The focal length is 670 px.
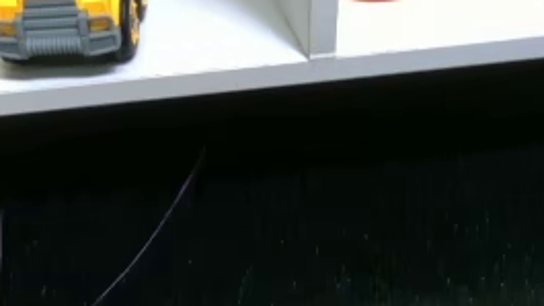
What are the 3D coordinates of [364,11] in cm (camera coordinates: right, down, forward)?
(4.4, -7.0, 34.3)

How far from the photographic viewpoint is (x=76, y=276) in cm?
31.9

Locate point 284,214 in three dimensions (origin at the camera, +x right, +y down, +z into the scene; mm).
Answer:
(5, 33, 363)

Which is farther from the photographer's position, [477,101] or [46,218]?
[477,101]

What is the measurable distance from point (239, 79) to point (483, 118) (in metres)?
0.211

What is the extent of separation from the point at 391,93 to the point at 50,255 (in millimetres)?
260

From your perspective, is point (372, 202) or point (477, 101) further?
point (477, 101)

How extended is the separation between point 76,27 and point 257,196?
15.0cm

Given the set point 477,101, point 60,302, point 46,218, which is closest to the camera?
point 60,302

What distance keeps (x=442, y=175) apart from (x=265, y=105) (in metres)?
0.128

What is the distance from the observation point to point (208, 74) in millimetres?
295

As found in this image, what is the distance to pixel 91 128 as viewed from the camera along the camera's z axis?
17.11 inches

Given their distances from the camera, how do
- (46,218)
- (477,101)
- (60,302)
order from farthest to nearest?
(477,101)
(46,218)
(60,302)

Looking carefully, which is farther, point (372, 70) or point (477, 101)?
point (477, 101)

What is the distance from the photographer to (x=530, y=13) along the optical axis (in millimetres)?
339

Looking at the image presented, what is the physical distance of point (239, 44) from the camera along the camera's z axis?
1.033 feet

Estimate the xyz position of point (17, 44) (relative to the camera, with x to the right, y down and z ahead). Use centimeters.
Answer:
(-10.8, -4.6, 27.0)

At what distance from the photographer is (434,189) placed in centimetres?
38.5

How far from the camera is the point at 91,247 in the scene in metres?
0.337

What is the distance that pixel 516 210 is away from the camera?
37.1 cm

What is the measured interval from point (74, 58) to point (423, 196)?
20.1 centimetres

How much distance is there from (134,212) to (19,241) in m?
0.064

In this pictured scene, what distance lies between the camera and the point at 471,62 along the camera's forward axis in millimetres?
320
